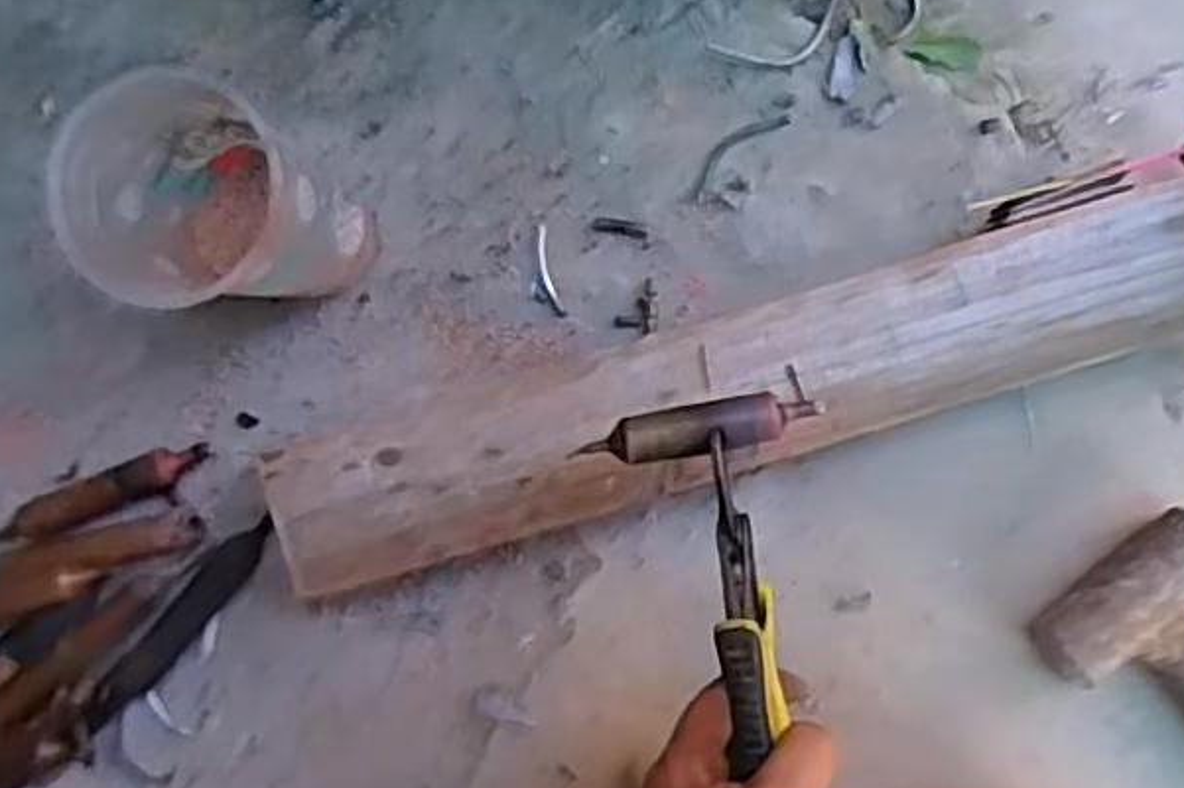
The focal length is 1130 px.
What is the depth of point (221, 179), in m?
0.45
